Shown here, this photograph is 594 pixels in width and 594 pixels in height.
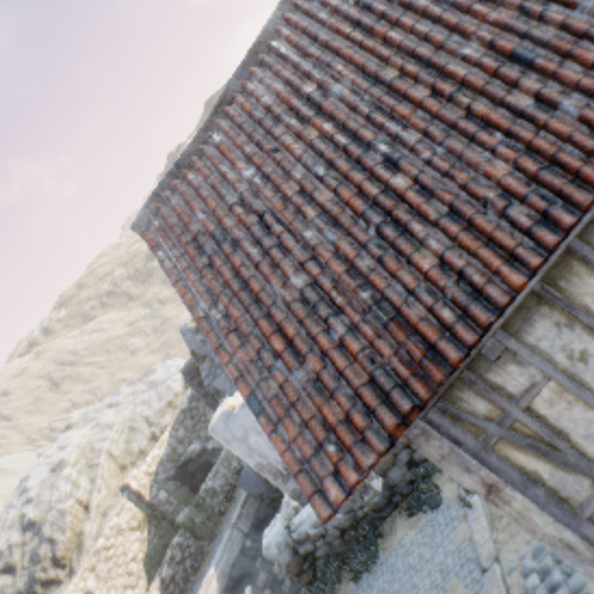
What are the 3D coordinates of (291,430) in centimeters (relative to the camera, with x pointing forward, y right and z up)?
(649, -9, -110)

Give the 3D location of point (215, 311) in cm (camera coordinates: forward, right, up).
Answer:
(744, -89, -10)

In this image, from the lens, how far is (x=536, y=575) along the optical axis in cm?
893

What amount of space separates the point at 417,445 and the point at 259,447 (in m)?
8.15

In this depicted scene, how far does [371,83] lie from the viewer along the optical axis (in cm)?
676

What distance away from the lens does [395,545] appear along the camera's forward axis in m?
12.4

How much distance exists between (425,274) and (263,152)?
2.54 meters

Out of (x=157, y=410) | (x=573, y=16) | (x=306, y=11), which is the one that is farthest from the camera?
(x=157, y=410)

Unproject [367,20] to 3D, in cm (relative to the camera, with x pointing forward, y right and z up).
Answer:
(689, 73, 286)

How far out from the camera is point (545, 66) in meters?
5.60

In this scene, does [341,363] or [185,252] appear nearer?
[341,363]

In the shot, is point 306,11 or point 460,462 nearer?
point 460,462

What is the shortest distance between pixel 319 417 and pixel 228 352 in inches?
51.3

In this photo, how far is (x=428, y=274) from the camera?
5.93 metres

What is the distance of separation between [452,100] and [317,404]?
9.49ft

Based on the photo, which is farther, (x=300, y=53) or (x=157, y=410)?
(x=157, y=410)

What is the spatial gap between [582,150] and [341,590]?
9.93 m

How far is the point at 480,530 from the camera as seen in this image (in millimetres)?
10354

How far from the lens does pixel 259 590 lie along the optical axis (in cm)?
2157

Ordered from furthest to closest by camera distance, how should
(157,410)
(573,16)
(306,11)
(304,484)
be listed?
(157,410), (306,11), (304,484), (573,16)

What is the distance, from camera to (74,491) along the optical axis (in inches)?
1195

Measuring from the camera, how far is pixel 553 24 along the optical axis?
565 cm

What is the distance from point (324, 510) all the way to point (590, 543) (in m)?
2.02
